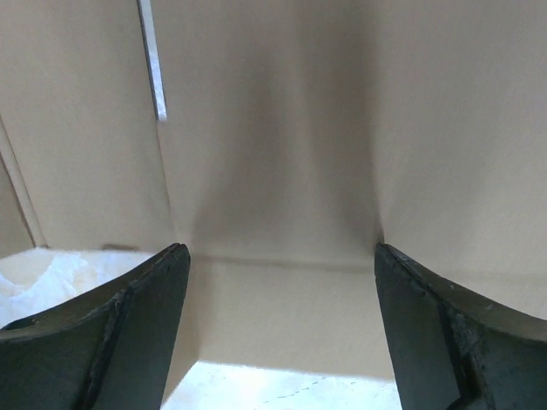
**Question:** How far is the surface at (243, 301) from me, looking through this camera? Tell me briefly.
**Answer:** It's about 17.3 centimetres away.

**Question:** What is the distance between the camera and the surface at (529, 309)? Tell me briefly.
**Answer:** Looks like 15.3 centimetres.

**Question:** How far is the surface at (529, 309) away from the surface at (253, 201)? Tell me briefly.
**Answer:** About 12.3 centimetres.

